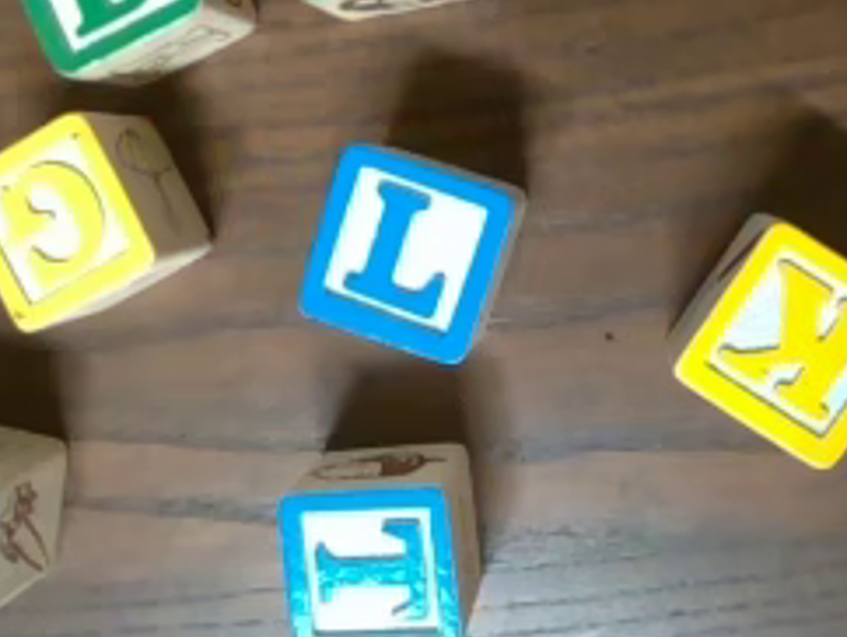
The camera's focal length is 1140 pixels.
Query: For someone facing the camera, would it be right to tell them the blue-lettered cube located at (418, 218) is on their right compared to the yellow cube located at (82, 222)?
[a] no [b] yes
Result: a
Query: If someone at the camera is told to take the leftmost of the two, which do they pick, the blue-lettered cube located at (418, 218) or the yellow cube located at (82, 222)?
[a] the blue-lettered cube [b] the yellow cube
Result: b
